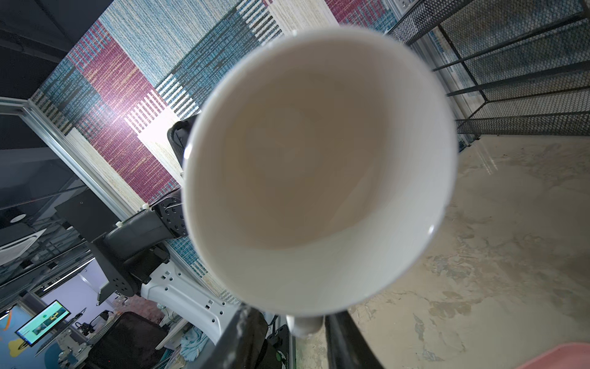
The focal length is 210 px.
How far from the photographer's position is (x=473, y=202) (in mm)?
449

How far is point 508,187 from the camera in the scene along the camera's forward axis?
41.9 cm

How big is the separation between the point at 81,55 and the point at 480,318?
1.072 metres

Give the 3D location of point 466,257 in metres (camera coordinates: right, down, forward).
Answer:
(0.312, 0.127, 0.369)

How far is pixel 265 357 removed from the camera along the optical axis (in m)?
0.436

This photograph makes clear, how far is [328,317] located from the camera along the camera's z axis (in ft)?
0.267

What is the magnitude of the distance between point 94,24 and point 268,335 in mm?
952

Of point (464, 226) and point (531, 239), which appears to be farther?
point (464, 226)

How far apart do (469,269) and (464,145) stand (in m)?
0.476

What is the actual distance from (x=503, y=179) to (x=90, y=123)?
1.105 metres

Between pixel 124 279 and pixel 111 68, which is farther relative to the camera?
pixel 111 68

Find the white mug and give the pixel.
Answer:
(319, 166)

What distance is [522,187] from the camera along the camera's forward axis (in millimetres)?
397

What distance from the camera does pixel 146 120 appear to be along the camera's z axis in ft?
2.110

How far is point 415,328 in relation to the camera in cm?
33.9

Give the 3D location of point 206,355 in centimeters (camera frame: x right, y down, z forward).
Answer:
(-28.1, 54.0, 68.7)

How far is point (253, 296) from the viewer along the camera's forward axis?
0.209 ft

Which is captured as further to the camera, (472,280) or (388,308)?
(388,308)
